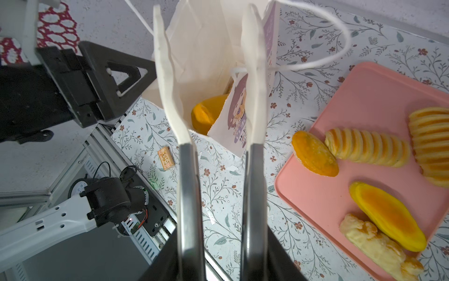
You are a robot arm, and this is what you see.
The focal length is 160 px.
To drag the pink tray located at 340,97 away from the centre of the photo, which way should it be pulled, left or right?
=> right
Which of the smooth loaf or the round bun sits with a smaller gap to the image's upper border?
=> the round bun
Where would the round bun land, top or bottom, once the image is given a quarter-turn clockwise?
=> bottom
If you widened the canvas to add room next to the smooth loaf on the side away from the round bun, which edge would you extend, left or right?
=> right
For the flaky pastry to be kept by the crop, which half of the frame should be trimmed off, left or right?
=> left
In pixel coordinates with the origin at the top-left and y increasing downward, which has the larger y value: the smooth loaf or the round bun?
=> the smooth loaf
